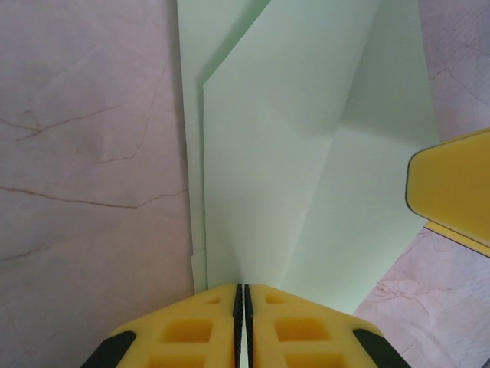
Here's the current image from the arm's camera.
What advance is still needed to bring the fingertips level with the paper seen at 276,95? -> The paper seen at 276,95: 0.023 metres.
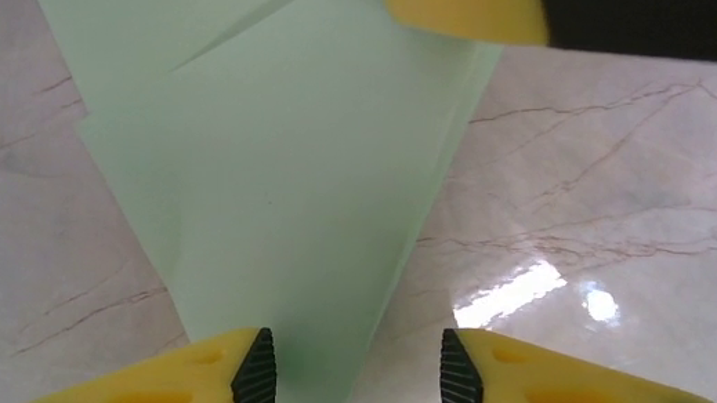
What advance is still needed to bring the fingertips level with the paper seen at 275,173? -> The paper seen at 275,173: 0.025 metres.
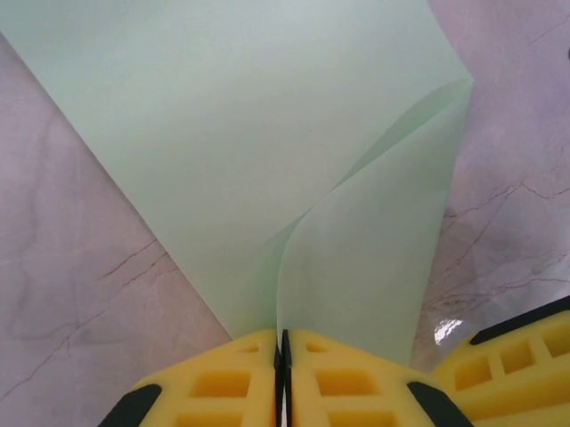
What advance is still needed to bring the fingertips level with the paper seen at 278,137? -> The paper seen at 278,137: 0.020 metres.
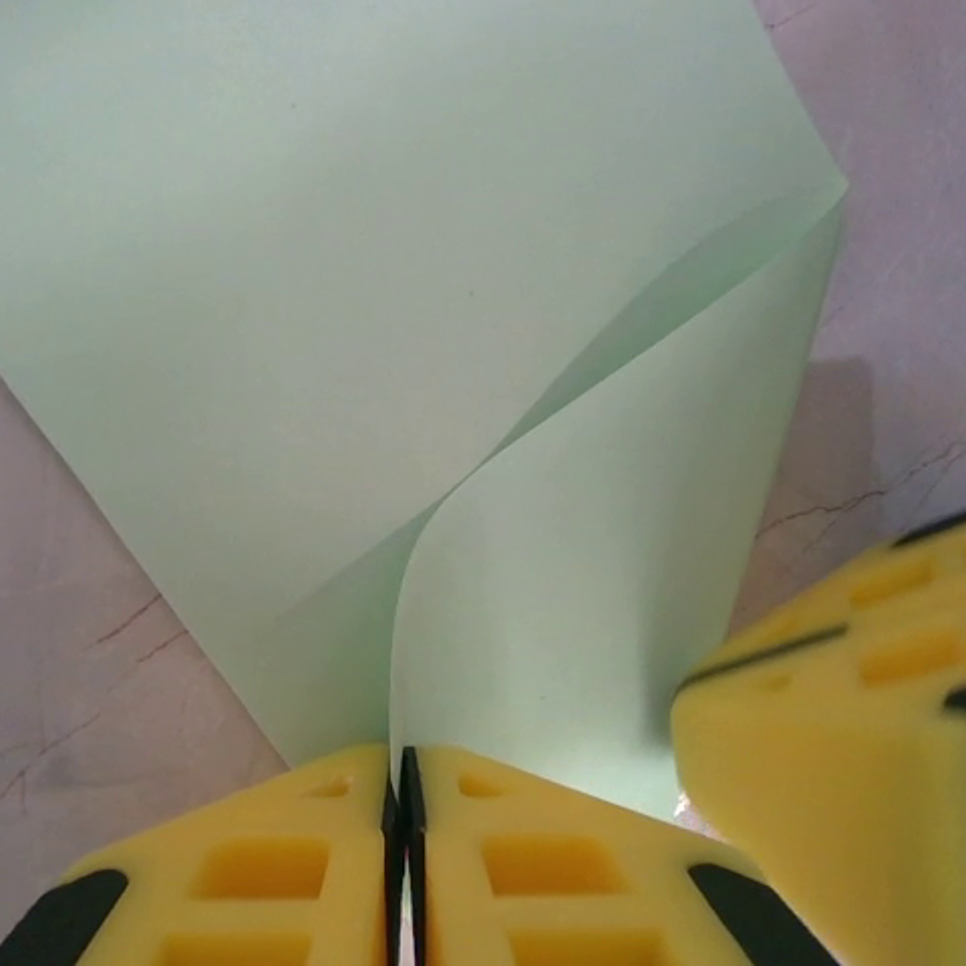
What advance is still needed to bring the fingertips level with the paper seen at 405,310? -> The paper seen at 405,310: 0.020 metres.
